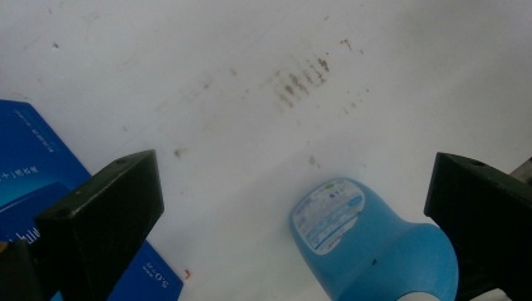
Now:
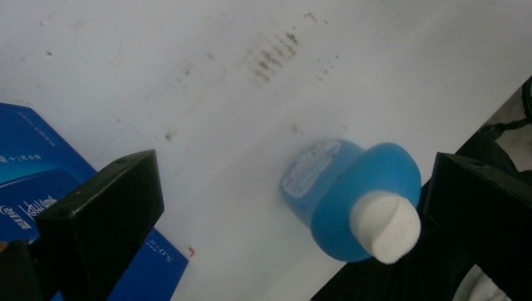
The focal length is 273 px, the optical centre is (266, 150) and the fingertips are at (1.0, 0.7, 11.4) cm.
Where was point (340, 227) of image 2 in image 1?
out of view
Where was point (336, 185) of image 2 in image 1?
[371, 270]
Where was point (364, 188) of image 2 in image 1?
[404, 286]
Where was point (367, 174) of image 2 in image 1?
[407, 266]
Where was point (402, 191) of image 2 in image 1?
[443, 295]
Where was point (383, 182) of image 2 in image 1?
[425, 281]
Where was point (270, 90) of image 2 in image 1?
[292, 117]
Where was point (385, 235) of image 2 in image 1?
out of view
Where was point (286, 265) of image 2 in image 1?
[283, 297]
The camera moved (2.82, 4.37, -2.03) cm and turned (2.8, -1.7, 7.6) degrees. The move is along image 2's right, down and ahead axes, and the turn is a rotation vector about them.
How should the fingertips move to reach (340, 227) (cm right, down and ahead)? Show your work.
Same point in image 1: out of view, so can't triangulate
Estimated depth ≈ 15.1 cm
Right of the camera = (x - centre x) · depth / focal length = (340 - 266) · 15.1 / 273 = 4.1 cm
Down from the camera = (y - centre y) · depth / focal length = (227 - 150) · 15.1 / 273 = 4.3 cm
Offset = (right, down, depth) - fingertips = (4.1, 4.3, 15.1) - (1.0, 0.7, 11.4) = (3.1, 3.6, 3.7) cm
Would the fingertips close on that exact spot? no
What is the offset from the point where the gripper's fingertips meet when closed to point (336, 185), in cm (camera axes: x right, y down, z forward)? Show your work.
Same point in image 1: (371, 270)
Lens distortion: small
With the camera's turn undone = (371, 270) rotated by (-2.8, 1.7, -7.6) degrees = (399, 272)
Parallax in y = 272 - 185 = 87 px
Pixels from centre = 272 - 150 = 122 px
Depth = (focal length · move down - pixels from centre · move ahead) / parallax = (273 · 4.37 - 122 · (-2.03)) / 87 = (1193.01 - (-247.66)) / 87 = 1440.67 / 87 = 16.6 cm
Right of the camera = (x - centre x) · depth / focal length = (336 - 266) · 16.6 / 273 = 4.3 cm
Down from the camera = (y - centre y) · depth / focal length = (185 - 150) · 16.6 / 273 = 2.1 cm
Offset = (right, down, depth) - fingertips = (4.3, 2.1, 16.6) - (1.0, 0.7, 11.4) = (3.3, 1.4, 5.2) cm
Would the fingertips close on that exact spot? no
